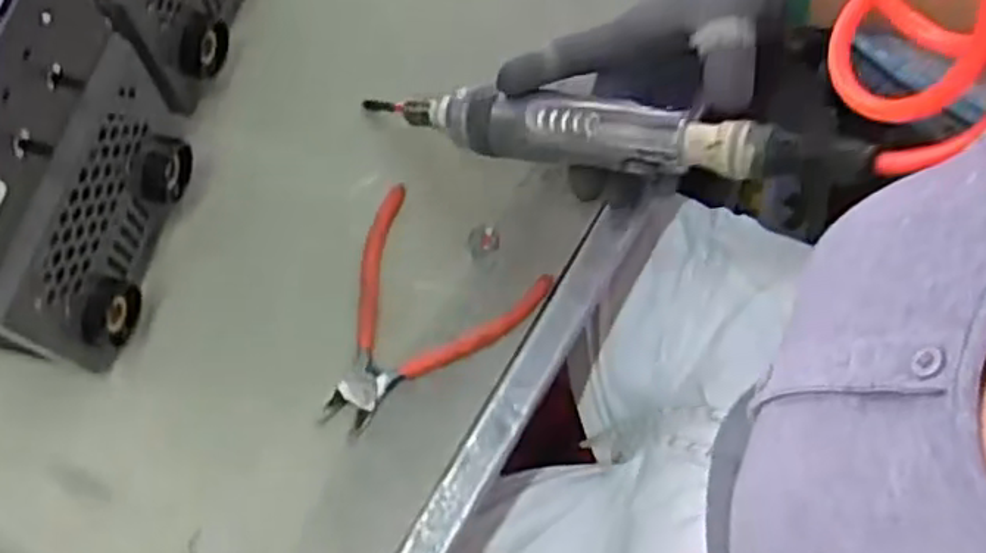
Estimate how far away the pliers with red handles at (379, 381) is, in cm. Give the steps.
Edge pixels: (320, 422), (553, 277)
Actual span across the view: about 15.9 cm
Span in the image = sqrt((553 - 320)^2 + (422 - 277)^2) = 274 px
Focal length: about 910 px
Depth = focal length * actual span / span in the image = 910 * 15.9 / 274 = 52.8 cm
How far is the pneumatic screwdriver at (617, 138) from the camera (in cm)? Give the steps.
Edge pixels: (362, 105), (870, 167)
Actual span across the view: about 27.6 cm
Span in the image = sqrt((870 - 362)^2 + (167 - 105)^2) = 512 px
Depth = focal length * actual span / span in the image = 910 * 27.6 / 512 = 49.1 cm
